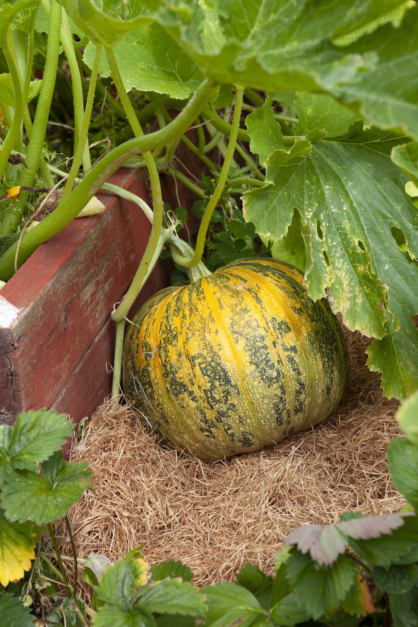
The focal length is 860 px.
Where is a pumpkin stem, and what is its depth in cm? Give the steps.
Location: (188, 256)
Edges: (171, 236), (202, 277)
Size in the image = sqrt((202 - 171)^2 + (277 - 236)^2) = 51 px
Real size: about 6.5 cm
Distance = focal length * real size / size in the image = 860 * 6.5 / 51 = 109.6 cm
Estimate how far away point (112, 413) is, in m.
1.05
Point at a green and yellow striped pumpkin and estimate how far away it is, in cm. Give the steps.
Location: (234, 360)
Edges: (123, 384), (341, 335)
Size in the image = sqrt((341 - 123)^2 + (384 - 335)^2) = 223 px
Real size: about 25.9 cm
Distance = focal length * real size / size in the image = 860 * 25.9 / 223 = 99.9 cm
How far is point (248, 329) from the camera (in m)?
0.98
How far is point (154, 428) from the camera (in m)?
1.04
